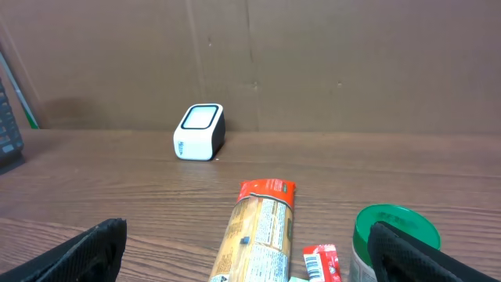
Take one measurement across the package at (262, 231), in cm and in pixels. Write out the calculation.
Physical size ≈ 8.0 cm
Endpoints: (226, 229), (291, 234)
Size in pixels = √((291 - 226)² + (234 - 229)²) = 65 px
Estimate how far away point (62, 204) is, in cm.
44.9
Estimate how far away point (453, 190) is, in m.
0.376
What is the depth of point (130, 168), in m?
0.545
